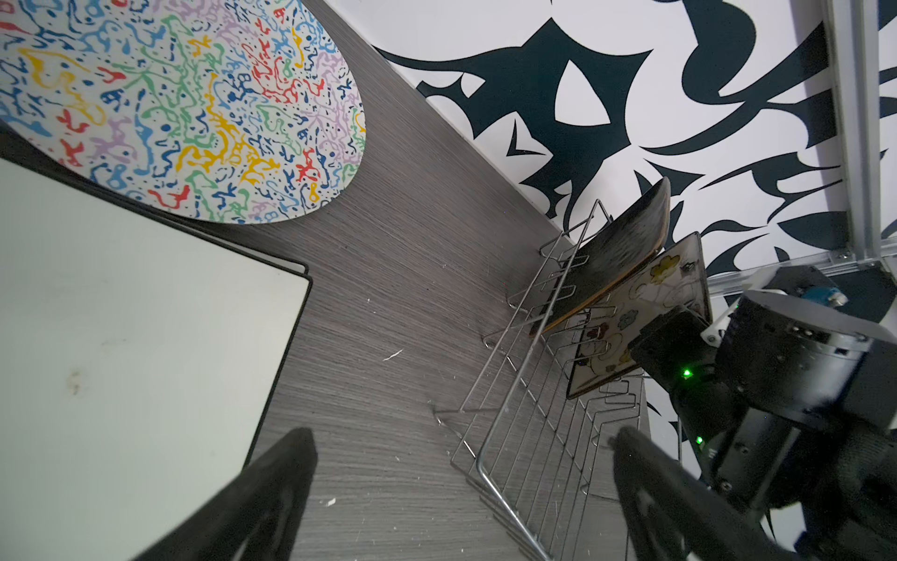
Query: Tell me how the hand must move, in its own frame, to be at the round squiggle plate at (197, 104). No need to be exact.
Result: left by 200 mm, then up by 86 mm, then forward by 212 mm
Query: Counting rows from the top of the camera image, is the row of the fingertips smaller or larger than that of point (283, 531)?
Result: smaller
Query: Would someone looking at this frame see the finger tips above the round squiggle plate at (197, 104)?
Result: no
